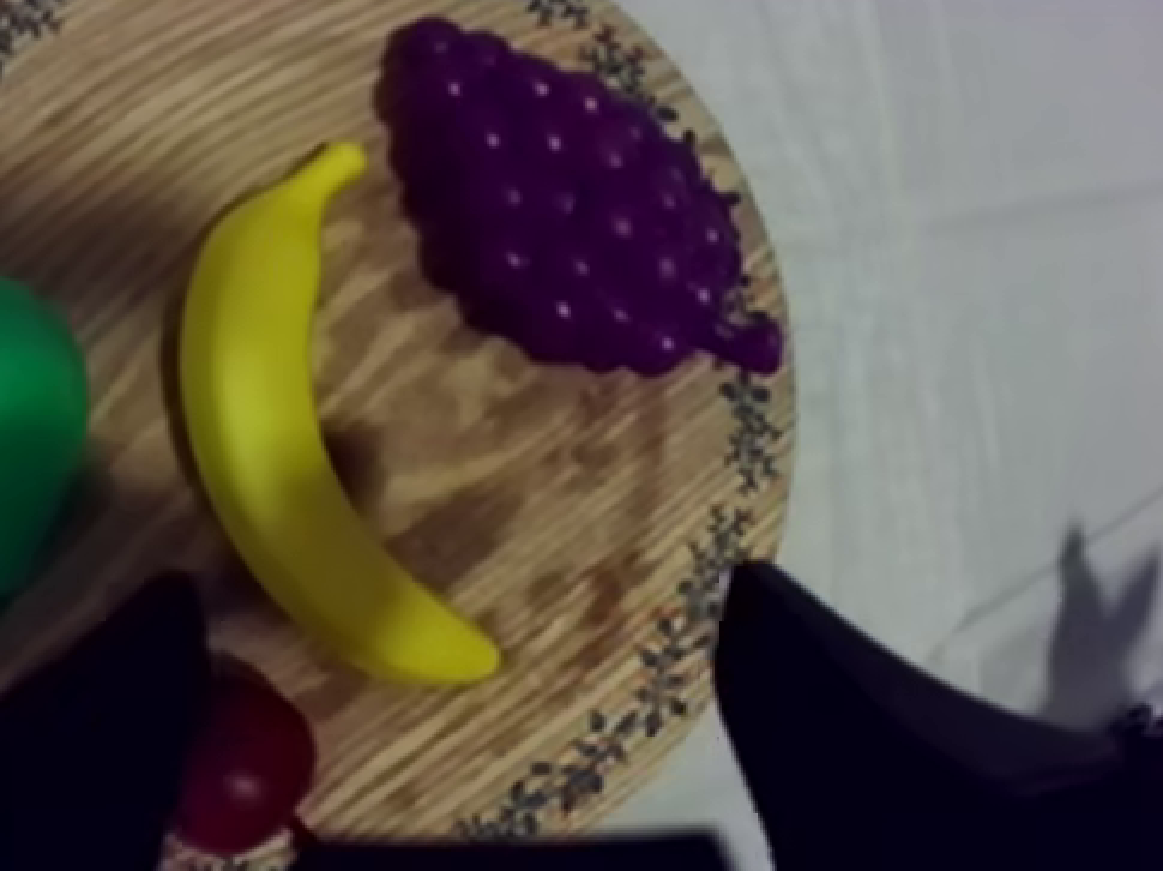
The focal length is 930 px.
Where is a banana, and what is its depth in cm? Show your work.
Position in the image: (324, 569)
Endpoints: (250, 199), (379, 676)
Size in the image = √((379 - 250)² + (676 - 199)²) = 494 px
Physical size ≈ 13.8 cm
Distance from the camera = focal length × physical size / size in the image = 930 × 13.8 / 494 = 26.0 cm
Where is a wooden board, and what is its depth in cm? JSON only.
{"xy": [571, 490], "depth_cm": 29.6}
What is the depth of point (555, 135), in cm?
23.9
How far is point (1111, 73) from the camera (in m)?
0.407
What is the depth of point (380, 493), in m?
0.278
